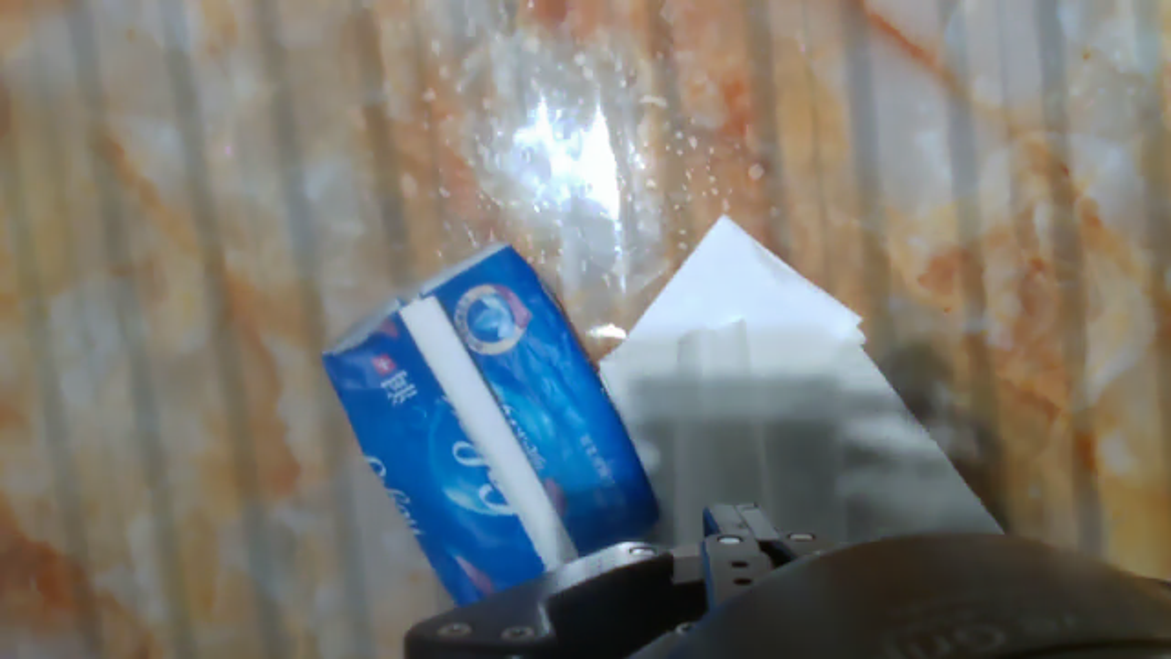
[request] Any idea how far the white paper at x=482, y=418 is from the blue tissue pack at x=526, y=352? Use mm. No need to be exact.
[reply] 34
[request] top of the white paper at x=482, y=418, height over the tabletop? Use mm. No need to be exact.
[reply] 57
